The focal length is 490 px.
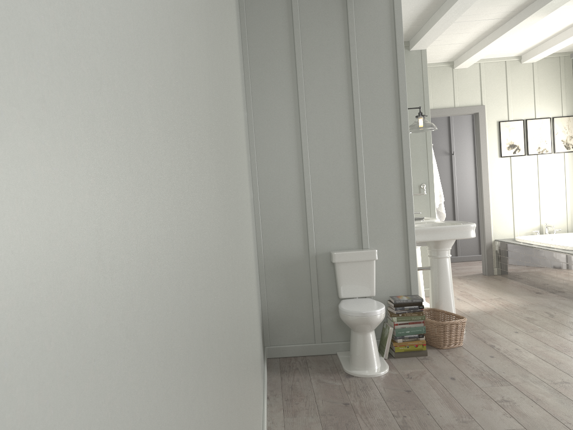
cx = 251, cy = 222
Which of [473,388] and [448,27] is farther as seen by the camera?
[448,27]

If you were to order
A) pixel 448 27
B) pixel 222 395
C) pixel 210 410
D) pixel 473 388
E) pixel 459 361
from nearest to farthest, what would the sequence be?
pixel 210 410 < pixel 222 395 < pixel 473 388 < pixel 459 361 < pixel 448 27

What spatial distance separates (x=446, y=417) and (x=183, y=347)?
246 centimetres

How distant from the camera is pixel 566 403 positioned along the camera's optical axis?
8.67 ft

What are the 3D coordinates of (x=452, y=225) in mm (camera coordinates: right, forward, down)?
(1551, 3826, 20)

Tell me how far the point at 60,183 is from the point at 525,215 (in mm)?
7129

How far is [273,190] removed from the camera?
370cm

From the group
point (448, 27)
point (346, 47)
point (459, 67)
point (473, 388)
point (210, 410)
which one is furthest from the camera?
point (459, 67)

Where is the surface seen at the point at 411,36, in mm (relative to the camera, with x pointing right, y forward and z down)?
(1669, 5162, -1941)

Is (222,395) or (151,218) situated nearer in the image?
(151,218)

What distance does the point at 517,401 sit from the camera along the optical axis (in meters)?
2.71

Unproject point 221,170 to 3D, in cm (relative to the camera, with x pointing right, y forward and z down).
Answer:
(-7, 121, -13)

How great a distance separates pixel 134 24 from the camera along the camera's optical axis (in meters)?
0.45

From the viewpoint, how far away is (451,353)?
141 inches

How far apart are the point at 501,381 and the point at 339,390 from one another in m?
0.98

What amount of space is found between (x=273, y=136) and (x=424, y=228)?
137cm

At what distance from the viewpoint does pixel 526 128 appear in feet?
20.8

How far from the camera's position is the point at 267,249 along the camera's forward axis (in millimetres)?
3723

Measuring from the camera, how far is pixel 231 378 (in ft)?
3.60

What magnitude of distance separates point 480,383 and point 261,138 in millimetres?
2183

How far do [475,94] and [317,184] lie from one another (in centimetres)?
381

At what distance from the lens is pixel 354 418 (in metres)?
2.65

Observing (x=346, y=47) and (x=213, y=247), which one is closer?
(x=213, y=247)
